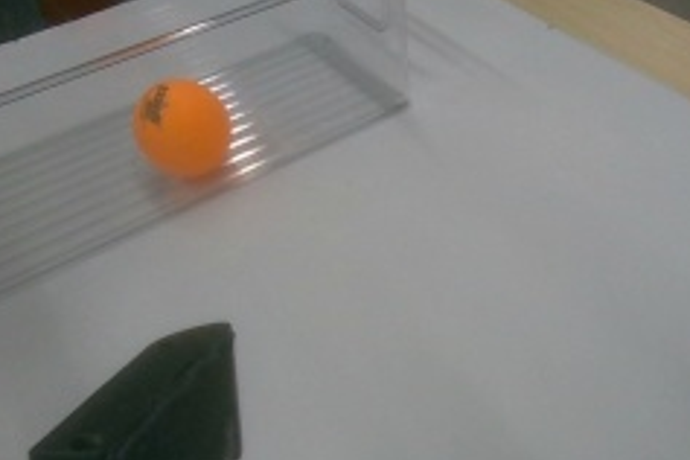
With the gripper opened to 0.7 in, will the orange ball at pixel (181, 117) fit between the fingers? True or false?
False.

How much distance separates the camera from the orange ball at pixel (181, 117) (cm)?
25.7 cm.

